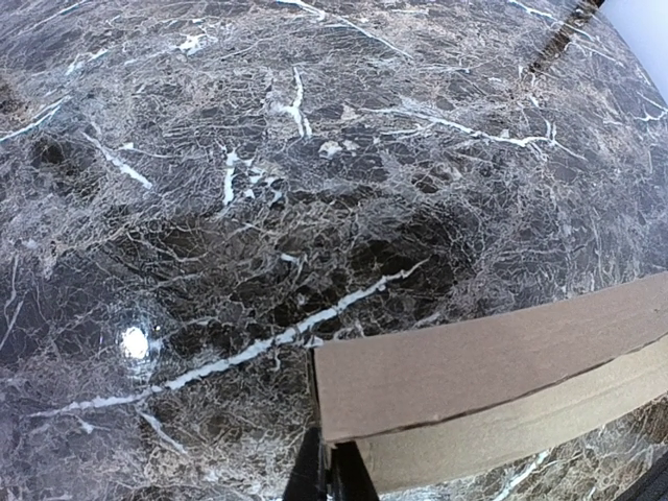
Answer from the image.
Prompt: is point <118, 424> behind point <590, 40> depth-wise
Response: nope

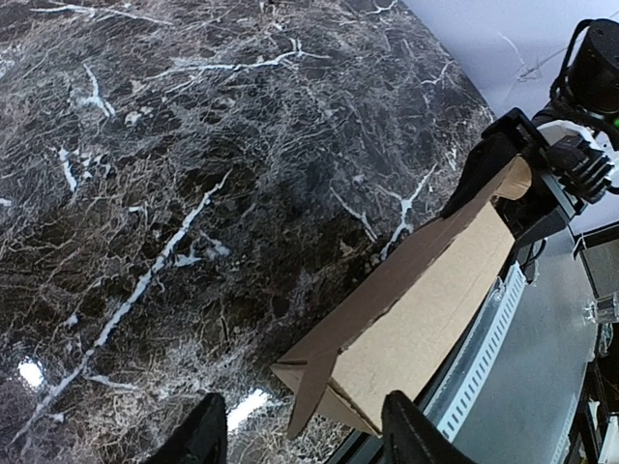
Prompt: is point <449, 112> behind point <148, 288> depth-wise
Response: yep

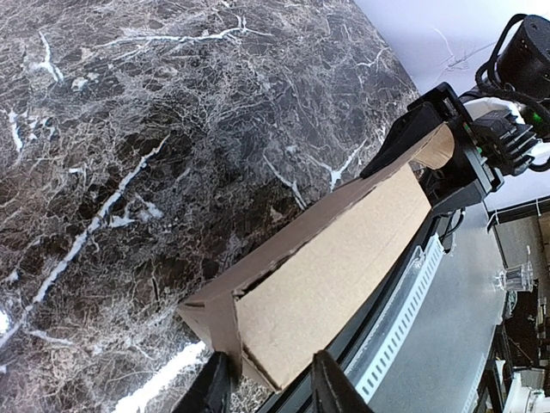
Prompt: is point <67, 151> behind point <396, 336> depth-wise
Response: nope

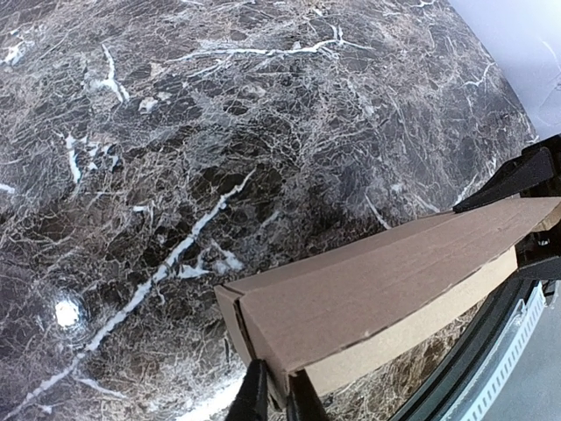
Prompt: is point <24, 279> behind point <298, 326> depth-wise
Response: yep

